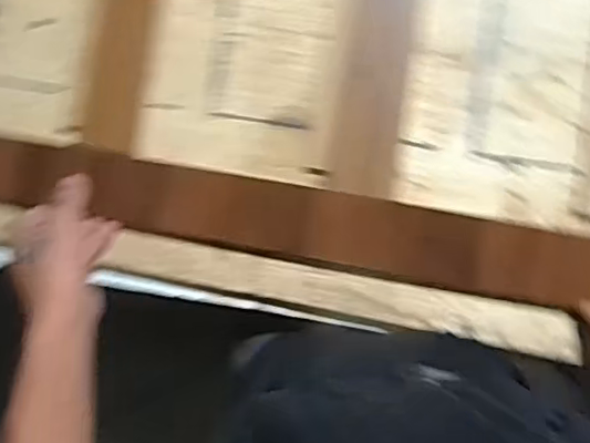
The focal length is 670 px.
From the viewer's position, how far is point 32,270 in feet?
1.69

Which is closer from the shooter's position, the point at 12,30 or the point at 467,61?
the point at 467,61

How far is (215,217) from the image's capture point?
1.946 feet

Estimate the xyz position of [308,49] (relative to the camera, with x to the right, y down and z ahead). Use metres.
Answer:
(0.012, -0.156, 0.584)

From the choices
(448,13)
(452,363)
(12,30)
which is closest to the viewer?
(452,363)

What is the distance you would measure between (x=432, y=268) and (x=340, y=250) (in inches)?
3.10

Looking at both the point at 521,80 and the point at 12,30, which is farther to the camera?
the point at 12,30

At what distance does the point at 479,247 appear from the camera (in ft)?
1.85

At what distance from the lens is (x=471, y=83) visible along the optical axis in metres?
0.56

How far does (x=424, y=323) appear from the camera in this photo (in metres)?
0.58

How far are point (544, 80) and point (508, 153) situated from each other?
7.0 cm

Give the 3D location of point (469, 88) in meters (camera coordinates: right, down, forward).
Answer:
(0.152, -0.116, 0.563)

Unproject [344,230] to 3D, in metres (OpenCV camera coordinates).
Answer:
(0.044, 0.005, 0.585)

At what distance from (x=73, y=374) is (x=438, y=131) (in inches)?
13.27

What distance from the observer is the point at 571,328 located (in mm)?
570

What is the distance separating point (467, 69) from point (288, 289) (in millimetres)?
247

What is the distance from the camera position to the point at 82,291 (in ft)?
1.70

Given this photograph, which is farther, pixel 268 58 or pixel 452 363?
pixel 268 58

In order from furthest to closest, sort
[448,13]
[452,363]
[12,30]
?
[12,30] → [448,13] → [452,363]

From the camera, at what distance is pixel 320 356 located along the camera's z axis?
0.56m

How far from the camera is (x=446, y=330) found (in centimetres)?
58.2

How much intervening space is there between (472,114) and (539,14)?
105 millimetres

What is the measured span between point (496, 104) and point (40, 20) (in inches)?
17.05
